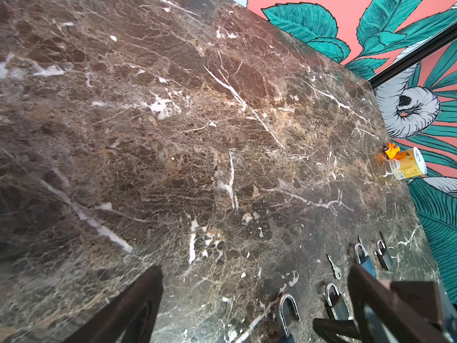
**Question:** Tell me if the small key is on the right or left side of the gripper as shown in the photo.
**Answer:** right

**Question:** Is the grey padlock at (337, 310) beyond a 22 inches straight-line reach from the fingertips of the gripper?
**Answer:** no

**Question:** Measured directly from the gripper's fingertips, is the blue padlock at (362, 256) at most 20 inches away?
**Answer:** yes

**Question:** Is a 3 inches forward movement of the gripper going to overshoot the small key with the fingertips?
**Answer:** no

